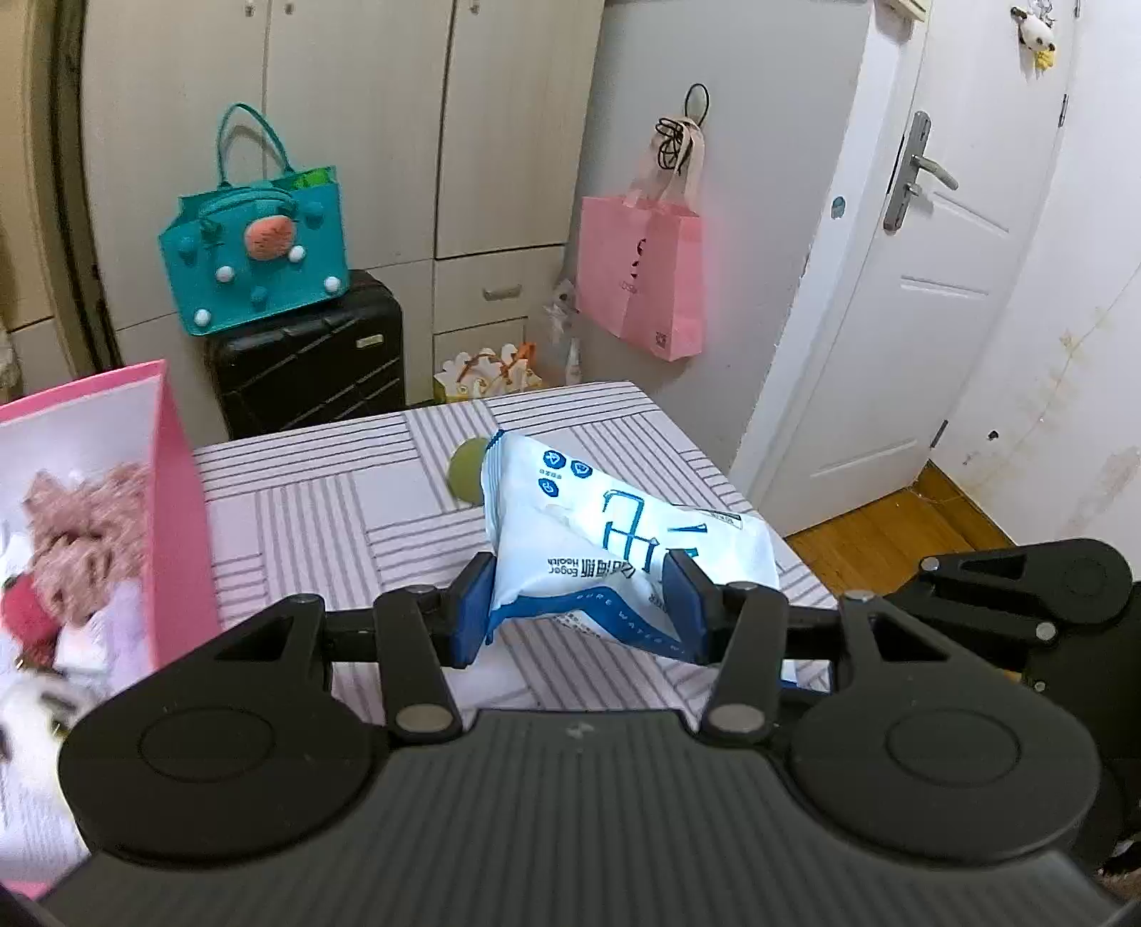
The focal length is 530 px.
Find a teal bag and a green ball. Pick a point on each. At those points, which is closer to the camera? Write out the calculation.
Teal bag: pixel (257, 264), depth ≈ 69.2 cm
Green ball: pixel (468, 464), depth ≈ 34.8 cm
Depths: 34.8 < 69.2
Closer to the camera: green ball
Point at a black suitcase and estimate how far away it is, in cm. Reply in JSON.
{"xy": [307, 371], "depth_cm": 81.4}
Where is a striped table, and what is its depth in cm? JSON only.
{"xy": [321, 514], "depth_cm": 33.0}
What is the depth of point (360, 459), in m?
0.376
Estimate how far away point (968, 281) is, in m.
0.956
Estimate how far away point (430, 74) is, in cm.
81.5
